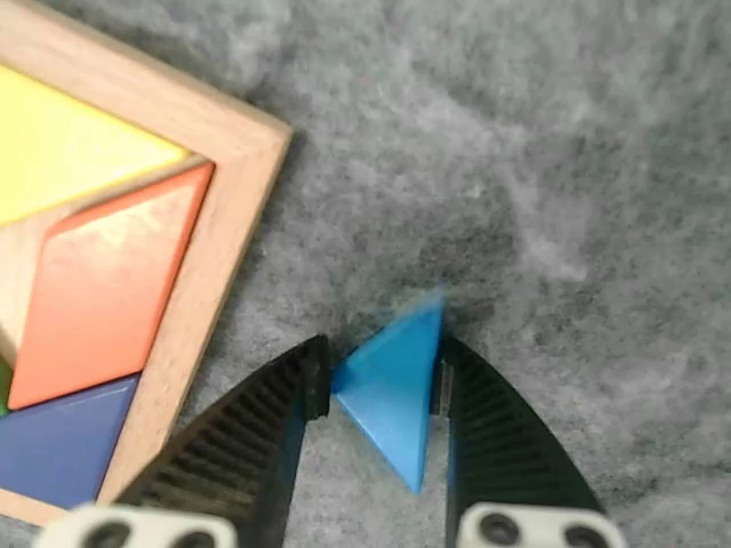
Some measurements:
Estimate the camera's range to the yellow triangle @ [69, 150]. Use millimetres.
About 93 millimeters
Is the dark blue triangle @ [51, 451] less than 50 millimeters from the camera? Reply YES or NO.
NO
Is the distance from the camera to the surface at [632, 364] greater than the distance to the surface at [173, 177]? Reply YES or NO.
YES
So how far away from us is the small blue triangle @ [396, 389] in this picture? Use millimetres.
About 111 millimeters
